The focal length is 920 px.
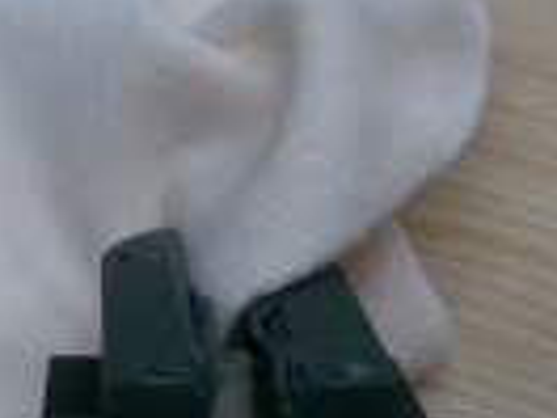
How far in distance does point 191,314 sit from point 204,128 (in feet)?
0.079

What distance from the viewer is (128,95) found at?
102 mm

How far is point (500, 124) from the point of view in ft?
0.443

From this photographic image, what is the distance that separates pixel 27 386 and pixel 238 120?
0.119 feet

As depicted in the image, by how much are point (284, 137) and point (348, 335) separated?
0.023m

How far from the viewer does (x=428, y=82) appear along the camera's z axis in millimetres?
104

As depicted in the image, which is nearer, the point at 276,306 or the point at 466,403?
the point at 276,306

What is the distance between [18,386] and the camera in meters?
0.092

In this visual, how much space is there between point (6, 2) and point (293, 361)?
0.223ft

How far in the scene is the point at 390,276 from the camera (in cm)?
9.7

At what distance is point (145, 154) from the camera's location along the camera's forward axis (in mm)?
103

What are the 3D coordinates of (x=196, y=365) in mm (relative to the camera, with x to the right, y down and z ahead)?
(-7, 13, 78)

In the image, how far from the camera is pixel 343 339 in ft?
0.268

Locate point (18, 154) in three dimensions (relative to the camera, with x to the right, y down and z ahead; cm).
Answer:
(-3.2, -0.7, 11.1)

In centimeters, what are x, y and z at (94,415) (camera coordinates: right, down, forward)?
(-1.6, 1.8, 7.9)

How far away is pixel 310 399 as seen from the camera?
0.075 m

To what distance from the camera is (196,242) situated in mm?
95

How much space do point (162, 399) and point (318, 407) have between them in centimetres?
1.3

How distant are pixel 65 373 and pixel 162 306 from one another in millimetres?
11
